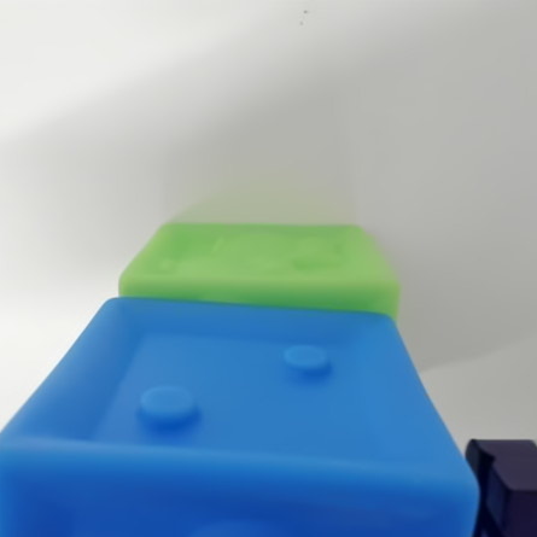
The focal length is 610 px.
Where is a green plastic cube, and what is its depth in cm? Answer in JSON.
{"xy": [286, 266], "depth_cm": 12.8}
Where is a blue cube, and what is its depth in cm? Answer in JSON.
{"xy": [205, 441], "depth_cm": 7.1}
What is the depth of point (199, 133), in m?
0.157
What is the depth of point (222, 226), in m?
0.161
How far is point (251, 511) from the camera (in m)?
0.068
